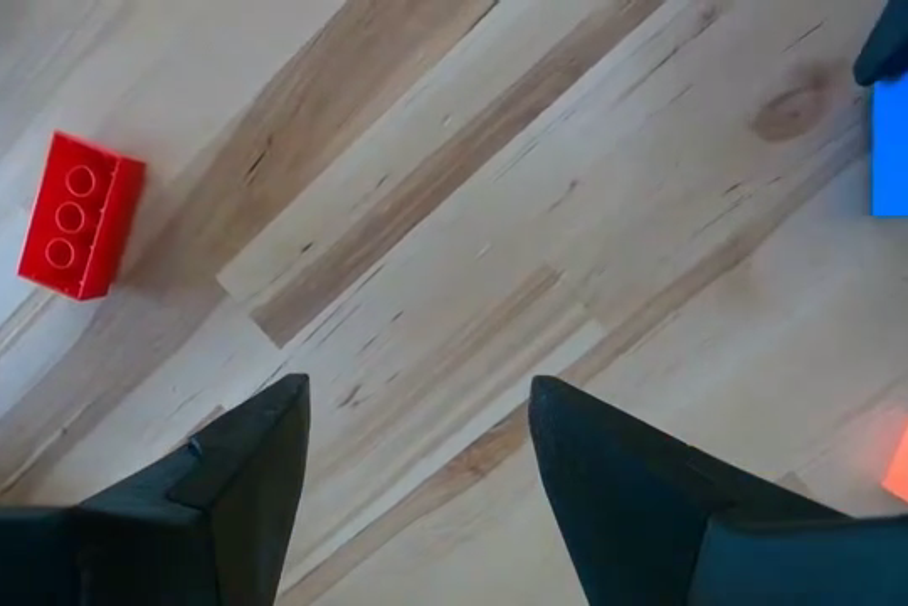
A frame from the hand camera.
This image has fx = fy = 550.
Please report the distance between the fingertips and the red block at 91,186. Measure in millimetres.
Roughly 194 millimeters.
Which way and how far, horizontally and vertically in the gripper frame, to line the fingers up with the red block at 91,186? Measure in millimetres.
Left 134 millimeters / up 25 millimeters.
